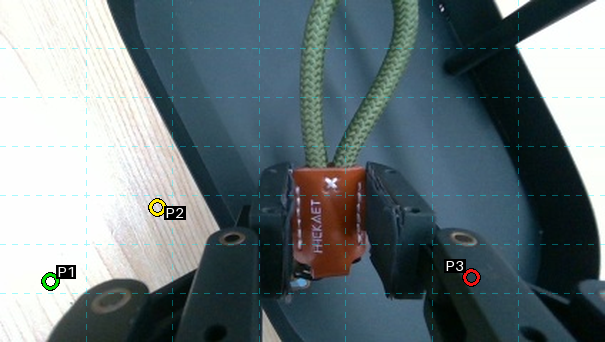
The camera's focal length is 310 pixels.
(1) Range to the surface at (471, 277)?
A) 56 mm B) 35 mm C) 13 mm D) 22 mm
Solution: A
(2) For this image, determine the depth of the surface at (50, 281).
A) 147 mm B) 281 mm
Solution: A
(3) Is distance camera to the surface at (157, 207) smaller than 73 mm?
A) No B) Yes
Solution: A
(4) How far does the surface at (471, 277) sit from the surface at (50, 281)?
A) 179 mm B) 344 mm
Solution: A
